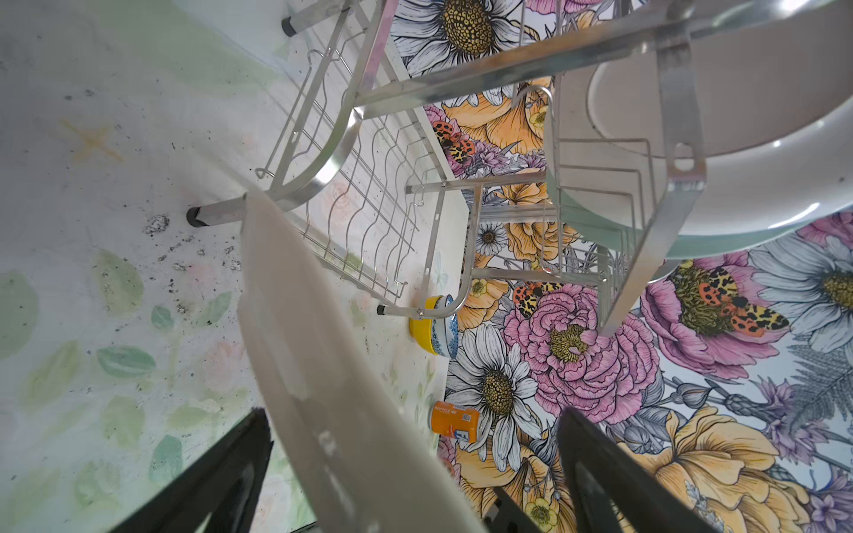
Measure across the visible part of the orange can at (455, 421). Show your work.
Real span ≈ 11.0 cm
Opposite edges: (429, 415), (477, 427)
Apparent span = √((477 - 429)² + (427 - 415)²) = 49 px
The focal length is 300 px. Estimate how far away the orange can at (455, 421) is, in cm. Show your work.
Depth = focal length · real span / apparent span = 300 · 11.0 / 49 = 67.3 cm
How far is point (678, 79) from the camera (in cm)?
12.9
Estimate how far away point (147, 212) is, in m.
0.225
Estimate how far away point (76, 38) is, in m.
0.190
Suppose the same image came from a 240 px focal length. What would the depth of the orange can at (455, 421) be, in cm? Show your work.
Depth = focal length · real span / apparent span = 240 · 11.0 / 49 = 53.9 cm
